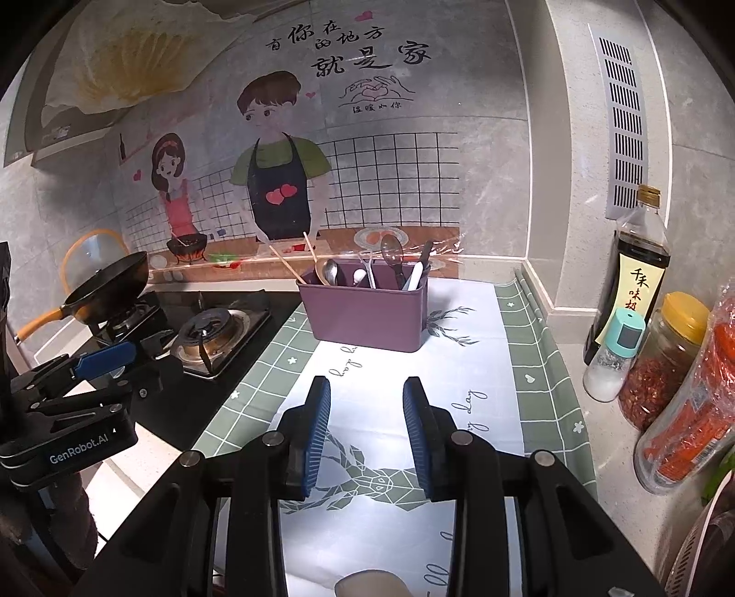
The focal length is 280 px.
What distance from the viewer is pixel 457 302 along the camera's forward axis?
1.686 feet

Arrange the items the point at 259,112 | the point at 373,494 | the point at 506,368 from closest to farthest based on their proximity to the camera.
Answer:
1. the point at 373,494
2. the point at 506,368
3. the point at 259,112

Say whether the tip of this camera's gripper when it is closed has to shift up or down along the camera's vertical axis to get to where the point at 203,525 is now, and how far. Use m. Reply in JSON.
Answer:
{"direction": "down", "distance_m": 0.017}

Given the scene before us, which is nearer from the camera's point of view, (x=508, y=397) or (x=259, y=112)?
(x=508, y=397)

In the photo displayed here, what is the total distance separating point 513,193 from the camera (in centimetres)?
46.4

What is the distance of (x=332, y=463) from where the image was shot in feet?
0.895

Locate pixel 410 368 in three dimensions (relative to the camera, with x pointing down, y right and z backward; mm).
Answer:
(79, 62, -386)

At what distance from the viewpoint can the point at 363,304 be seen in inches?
15.46

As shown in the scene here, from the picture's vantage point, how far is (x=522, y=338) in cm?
39.9

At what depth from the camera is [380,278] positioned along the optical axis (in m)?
0.444

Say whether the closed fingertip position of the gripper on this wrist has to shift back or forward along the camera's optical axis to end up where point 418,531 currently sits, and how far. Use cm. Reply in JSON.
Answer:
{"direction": "forward", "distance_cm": 6.7}

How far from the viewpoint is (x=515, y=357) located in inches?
14.57

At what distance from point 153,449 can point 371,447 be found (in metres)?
0.311

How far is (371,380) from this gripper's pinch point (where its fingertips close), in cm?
25.4

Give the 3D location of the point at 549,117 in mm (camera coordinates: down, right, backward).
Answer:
(-299, 280, -286)

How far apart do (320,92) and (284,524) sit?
2.281 ft

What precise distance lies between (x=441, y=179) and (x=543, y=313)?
1.024ft

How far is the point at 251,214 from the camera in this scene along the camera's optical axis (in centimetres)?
64.0

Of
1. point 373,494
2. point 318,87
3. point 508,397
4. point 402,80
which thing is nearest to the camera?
point 373,494

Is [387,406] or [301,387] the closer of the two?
[387,406]

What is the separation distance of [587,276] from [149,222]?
119.8cm

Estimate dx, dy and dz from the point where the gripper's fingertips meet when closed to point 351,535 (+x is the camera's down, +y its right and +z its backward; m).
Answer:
(0.168, -0.014, -0.071)

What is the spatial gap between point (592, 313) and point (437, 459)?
430mm

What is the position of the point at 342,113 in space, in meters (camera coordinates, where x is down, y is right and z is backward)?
(-0.397, -0.048, -0.461)

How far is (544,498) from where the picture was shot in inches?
1.89

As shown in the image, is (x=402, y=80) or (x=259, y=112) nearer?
(x=402, y=80)

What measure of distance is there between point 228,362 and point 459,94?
2.074 feet
